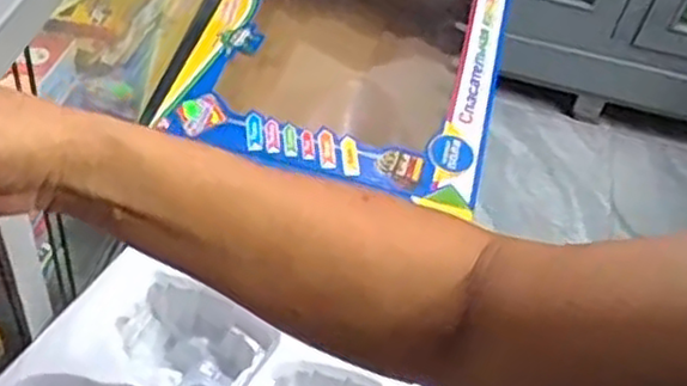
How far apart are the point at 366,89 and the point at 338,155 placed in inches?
4.40

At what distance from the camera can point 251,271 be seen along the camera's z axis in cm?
36.2

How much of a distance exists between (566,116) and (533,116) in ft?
0.28

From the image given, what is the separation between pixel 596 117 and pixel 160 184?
1.82 metres

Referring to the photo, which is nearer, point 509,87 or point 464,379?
point 464,379

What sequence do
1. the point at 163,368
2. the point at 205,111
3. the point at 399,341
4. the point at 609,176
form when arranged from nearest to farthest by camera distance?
the point at 399,341
the point at 163,368
the point at 205,111
the point at 609,176

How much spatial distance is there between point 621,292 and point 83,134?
0.22 m

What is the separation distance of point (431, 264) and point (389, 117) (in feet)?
1.47

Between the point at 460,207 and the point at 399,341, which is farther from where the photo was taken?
the point at 460,207

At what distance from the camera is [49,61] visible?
32.02 inches

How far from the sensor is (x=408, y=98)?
0.82m

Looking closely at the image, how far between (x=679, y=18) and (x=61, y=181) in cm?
174.1

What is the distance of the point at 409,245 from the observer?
0.38m

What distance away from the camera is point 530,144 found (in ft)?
6.38

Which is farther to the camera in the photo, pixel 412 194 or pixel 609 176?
pixel 609 176

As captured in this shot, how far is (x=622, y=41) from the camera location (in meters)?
1.85

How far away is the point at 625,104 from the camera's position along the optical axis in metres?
1.98

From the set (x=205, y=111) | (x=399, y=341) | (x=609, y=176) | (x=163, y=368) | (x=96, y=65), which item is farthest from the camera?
(x=609, y=176)

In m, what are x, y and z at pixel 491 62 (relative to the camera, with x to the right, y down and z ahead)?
(0.150, -0.134, 0.840)

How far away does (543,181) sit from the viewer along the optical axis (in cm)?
191.0

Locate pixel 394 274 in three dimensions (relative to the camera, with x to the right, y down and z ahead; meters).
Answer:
(0.023, 0.036, 0.375)

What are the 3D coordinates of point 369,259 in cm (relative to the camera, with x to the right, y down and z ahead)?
(1.1, 2.9, 37.0)

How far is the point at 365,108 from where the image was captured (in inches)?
32.00
